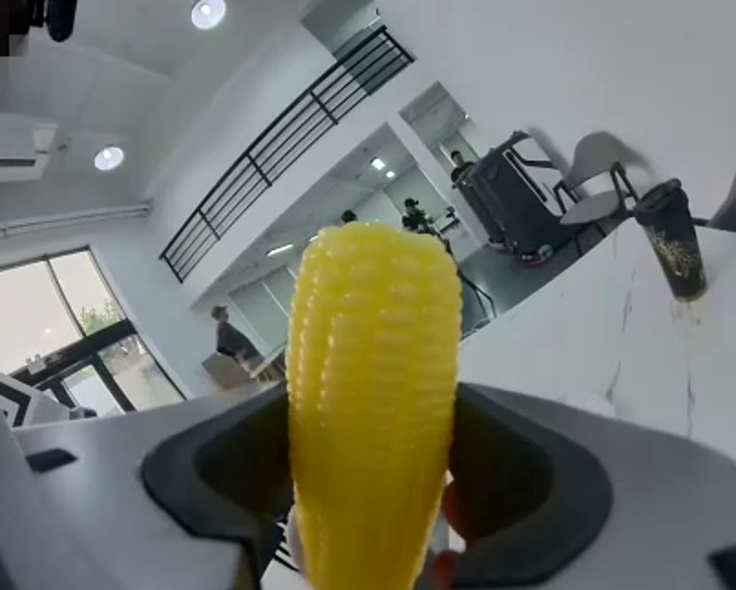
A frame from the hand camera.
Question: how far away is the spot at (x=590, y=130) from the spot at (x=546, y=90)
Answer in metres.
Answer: 0.45 metres

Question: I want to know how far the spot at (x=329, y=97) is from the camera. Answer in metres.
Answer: 3.63 metres

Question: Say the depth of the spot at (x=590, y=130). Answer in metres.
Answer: 1.38 metres

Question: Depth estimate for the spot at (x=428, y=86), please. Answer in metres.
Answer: 3.18 metres

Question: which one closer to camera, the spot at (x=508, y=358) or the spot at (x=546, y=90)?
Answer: the spot at (x=508, y=358)

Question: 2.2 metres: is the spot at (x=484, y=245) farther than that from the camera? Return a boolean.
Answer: true

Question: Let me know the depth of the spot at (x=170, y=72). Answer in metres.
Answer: 3.28 metres

